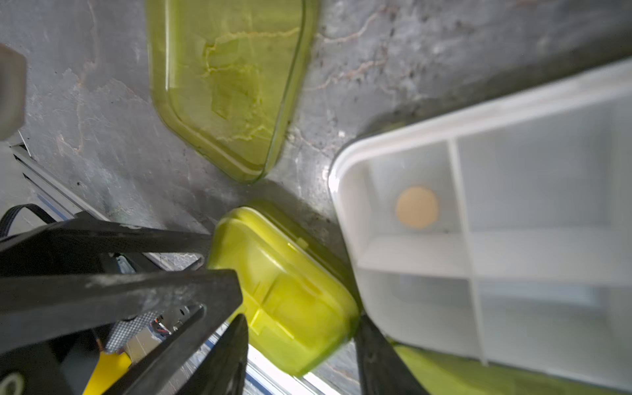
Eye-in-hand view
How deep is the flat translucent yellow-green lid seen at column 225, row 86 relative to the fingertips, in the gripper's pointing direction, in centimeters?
About 4.1 centimeters, forward only.

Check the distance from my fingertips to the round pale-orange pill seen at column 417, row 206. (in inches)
It measures 2.5 inches.

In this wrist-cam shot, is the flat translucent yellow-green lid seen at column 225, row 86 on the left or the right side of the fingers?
Left!

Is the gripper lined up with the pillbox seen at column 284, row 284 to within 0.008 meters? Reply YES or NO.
NO.

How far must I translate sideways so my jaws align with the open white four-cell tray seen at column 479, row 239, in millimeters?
52 millimeters right, more or less.

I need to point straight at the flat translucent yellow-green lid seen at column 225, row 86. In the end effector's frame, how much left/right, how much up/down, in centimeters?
You'd move 3.4 centimeters left and 8.6 centimeters up.

